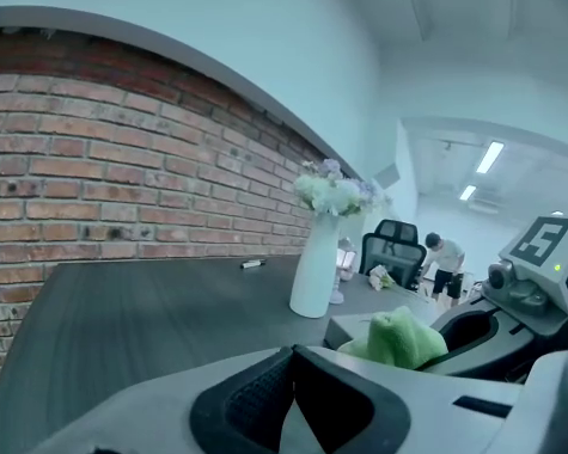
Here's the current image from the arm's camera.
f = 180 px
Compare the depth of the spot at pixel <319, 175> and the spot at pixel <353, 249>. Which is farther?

the spot at pixel <353, 249>

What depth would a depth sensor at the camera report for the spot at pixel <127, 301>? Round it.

about 27 cm

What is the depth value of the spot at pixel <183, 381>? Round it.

about 5 cm

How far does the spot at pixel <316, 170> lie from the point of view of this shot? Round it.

about 41 cm

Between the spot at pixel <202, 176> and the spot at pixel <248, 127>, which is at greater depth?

the spot at pixel <248, 127>

